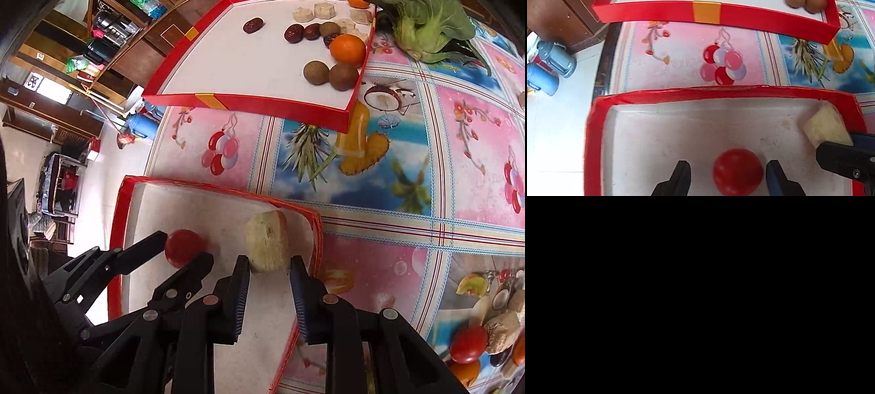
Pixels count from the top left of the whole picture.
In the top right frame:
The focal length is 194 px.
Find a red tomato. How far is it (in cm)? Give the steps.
Position in the image: (737, 172)
Edges: (712, 179), (762, 167)
Size in pixels = sqrt((762 - 712)^2 + (179 - 167)^2) = 51 px
Physical size ≈ 3.1 cm
Distance from the camera = focal length * physical size / size in pixels = 194 * 3.1 / 51 = 11.8 cm
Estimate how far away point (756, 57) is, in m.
0.172
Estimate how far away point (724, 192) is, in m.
0.112
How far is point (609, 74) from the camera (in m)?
0.161
